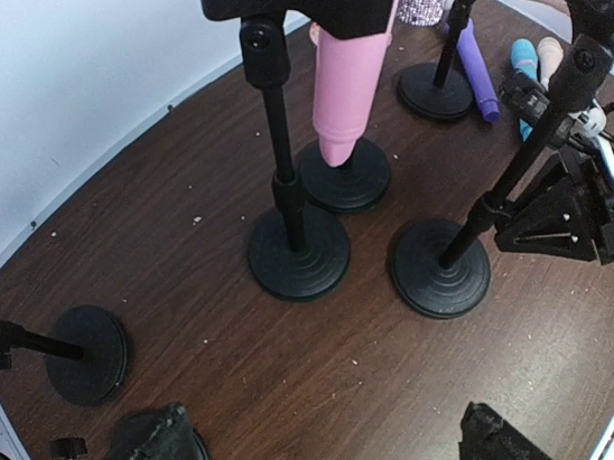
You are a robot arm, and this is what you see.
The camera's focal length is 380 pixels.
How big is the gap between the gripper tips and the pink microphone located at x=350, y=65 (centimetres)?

14.7 centimetres

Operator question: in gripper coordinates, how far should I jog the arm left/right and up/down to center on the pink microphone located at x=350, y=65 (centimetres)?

1.0 centimetres right; 9.0 centimetres up

